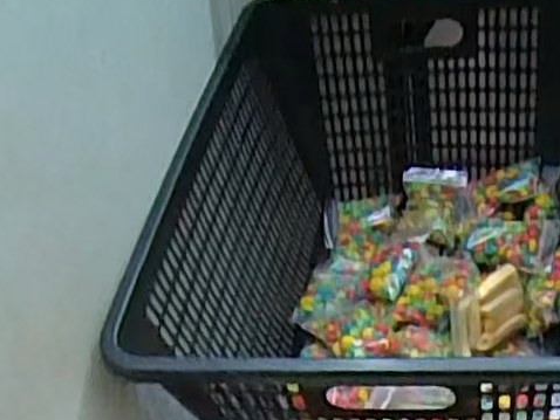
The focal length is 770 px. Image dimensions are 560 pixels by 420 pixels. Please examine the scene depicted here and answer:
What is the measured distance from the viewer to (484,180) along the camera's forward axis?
988 millimetres

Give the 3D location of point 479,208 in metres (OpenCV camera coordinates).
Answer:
(0.262, -0.002, 0.974)

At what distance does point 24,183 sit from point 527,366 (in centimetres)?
36.4

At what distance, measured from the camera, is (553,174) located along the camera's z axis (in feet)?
3.051

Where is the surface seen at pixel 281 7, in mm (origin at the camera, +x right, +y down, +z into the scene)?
(6, -240, 925)

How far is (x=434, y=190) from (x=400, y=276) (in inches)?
6.39

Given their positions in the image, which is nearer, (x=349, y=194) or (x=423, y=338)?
(x=423, y=338)

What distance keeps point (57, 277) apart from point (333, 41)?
1.658 feet

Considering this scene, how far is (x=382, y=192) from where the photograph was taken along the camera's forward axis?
1.066 metres

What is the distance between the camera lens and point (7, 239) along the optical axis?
1.735ft

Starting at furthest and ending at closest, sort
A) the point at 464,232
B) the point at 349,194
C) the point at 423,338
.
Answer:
1. the point at 349,194
2. the point at 464,232
3. the point at 423,338

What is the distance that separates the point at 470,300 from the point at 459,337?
4.5 centimetres

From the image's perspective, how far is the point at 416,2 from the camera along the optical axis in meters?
0.914

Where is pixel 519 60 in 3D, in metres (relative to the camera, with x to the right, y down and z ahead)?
(0.293, -0.184, 0.906)

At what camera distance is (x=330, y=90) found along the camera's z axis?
1002 millimetres

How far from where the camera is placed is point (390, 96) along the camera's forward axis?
0.984 metres

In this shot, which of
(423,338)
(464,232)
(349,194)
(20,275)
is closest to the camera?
(20,275)

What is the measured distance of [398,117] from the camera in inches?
39.26

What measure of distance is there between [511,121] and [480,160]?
7.2cm

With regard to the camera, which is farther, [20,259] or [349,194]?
[349,194]

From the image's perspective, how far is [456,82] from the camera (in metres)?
0.942

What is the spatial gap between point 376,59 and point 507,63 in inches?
6.50

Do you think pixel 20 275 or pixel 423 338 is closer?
pixel 20 275
